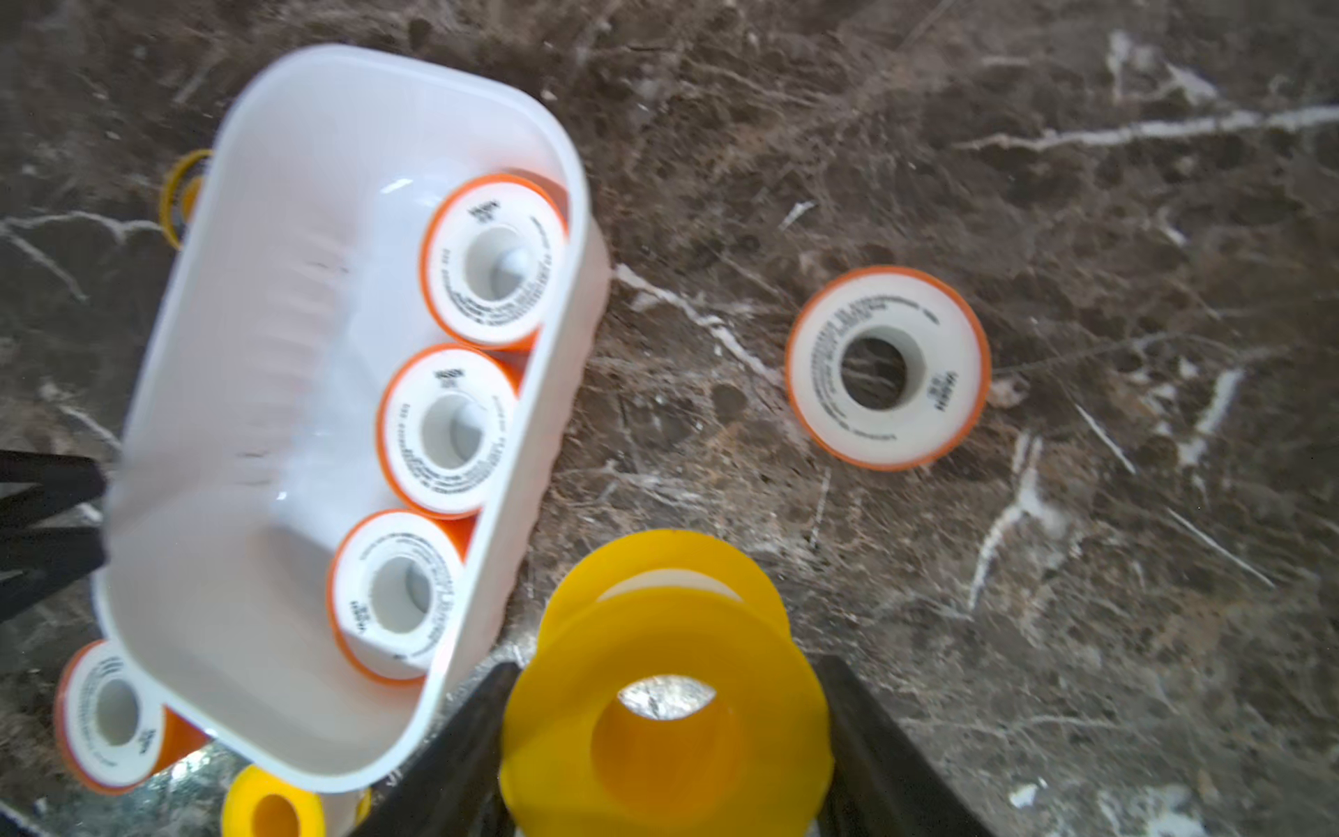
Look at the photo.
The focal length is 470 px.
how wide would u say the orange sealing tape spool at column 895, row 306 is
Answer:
7 centimeters
